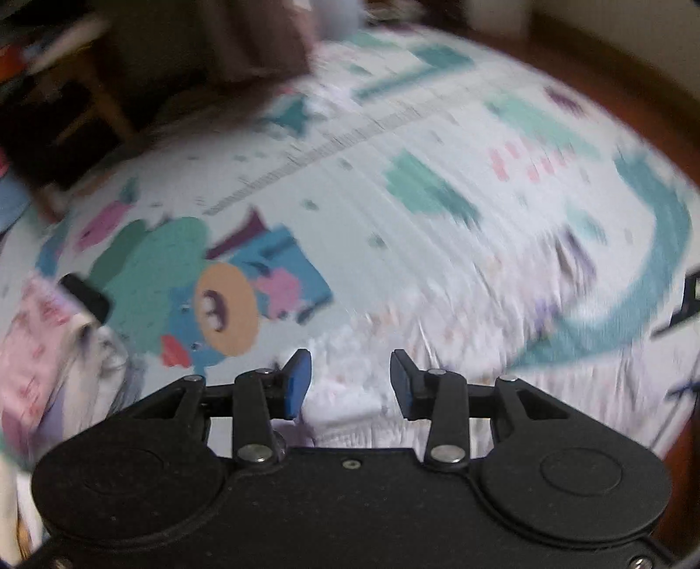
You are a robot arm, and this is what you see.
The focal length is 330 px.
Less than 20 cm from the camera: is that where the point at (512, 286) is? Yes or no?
no

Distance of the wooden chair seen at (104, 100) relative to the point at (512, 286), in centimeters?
105.4

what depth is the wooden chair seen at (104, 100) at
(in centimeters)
60.1

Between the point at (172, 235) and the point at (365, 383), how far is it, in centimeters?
45.4

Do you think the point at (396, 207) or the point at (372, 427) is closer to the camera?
point at (372, 427)

